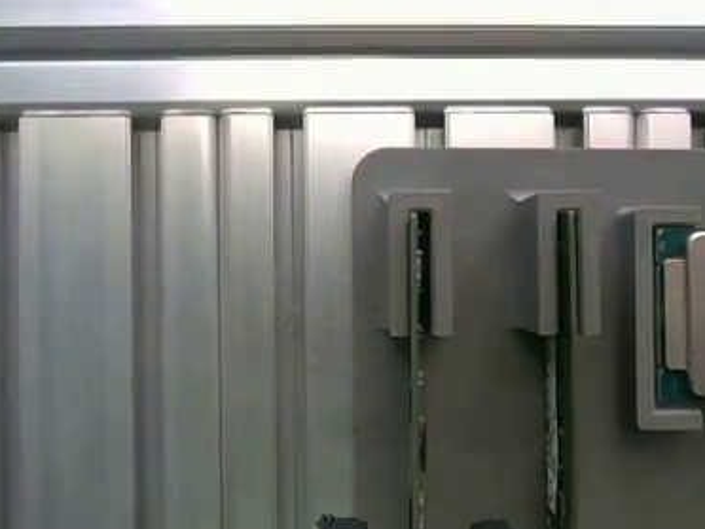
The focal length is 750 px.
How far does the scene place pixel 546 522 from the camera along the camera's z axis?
0.20 meters

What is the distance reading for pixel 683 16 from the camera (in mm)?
212

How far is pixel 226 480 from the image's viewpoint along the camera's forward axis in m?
0.20

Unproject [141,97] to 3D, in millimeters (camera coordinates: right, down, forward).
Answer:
(-59, -46, 209)

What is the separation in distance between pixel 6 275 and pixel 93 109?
0.05m

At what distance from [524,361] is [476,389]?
0.01 meters

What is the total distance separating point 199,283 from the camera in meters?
0.21

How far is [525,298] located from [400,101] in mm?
66

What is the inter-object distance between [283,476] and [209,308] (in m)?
0.05

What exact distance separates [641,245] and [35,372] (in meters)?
0.17

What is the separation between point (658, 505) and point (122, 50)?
196 mm

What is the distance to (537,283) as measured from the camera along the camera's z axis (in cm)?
18.3

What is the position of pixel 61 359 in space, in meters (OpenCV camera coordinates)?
(-0.079, 0.026, 0.206)

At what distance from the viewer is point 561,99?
21.1 cm

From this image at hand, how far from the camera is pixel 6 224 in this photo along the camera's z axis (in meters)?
0.21

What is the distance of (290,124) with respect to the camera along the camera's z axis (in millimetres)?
213

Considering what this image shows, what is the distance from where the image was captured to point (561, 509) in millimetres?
182

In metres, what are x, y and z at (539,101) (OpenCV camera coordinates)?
(0.053, -0.047, 0.211)
